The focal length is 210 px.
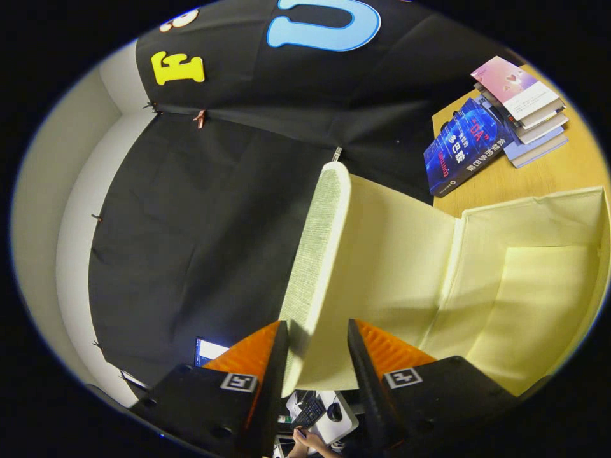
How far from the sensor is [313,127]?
868 mm

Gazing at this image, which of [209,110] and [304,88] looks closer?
[304,88]

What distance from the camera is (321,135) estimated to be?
2.902 ft

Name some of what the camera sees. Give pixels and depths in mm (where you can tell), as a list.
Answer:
- wooden table (547, 175)
- lid (318, 254)
- keyboard (309, 413)
- storage box (515, 286)
- lit screen (210, 350): 563 mm

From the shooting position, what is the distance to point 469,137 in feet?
0.980

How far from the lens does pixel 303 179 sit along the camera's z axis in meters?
0.875

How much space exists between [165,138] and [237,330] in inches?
45.75

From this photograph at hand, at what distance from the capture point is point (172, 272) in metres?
0.727

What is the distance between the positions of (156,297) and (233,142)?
882mm

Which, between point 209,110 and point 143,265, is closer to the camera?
point 143,265

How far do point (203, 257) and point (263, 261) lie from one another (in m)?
0.245

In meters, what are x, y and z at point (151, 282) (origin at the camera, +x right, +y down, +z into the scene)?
(-0.675, 0.253, 0.701)

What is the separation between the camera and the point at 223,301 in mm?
738

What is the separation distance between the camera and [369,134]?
81.4cm

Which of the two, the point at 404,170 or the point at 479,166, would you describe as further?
the point at 404,170

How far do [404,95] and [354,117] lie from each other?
270 mm

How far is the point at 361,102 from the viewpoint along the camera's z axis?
26.90 inches

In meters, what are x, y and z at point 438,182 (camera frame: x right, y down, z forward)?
(0.321, -0.136, 0.426)
